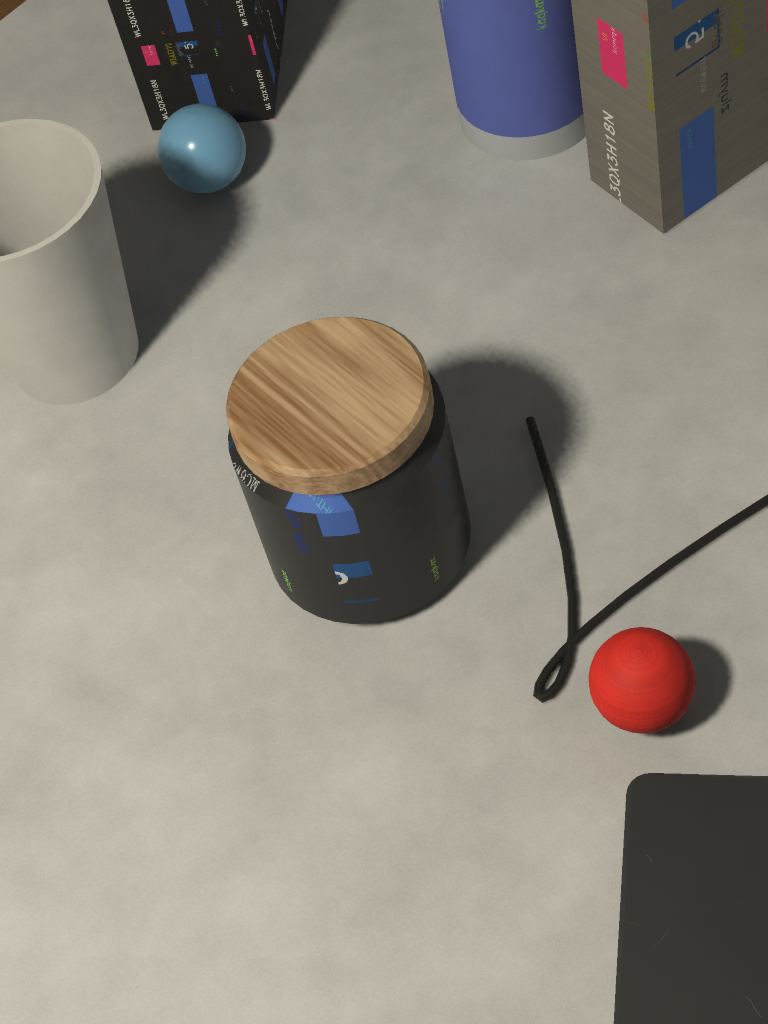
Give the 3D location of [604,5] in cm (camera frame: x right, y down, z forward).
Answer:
(9.2, -21.2, 81.4)

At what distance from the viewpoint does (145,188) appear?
38.09 inches

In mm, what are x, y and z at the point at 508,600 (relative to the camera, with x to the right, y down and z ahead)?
(50, 36, 787)

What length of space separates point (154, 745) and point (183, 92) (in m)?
0.36

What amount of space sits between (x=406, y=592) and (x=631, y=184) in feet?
0.78

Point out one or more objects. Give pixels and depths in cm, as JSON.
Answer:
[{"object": "jar", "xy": [349, 469], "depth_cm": 71.1}, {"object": "ball", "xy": [201, 148], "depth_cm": 92.5}]

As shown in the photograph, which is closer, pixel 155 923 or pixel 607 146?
pixel 155 923

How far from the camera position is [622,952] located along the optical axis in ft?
2.22

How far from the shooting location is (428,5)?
3.329ft

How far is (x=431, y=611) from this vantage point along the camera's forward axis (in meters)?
0.79

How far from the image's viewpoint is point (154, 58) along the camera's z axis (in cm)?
95.3

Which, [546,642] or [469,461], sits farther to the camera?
[469,461]

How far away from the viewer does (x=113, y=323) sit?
0.86 metres

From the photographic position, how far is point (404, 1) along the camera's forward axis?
40.16 inches

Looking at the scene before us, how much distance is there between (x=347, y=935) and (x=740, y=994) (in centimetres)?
14.4

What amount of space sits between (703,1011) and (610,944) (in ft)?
0.15

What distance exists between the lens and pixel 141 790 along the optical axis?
76.2 cm

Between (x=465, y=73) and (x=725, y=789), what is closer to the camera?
(x=725, y=789)
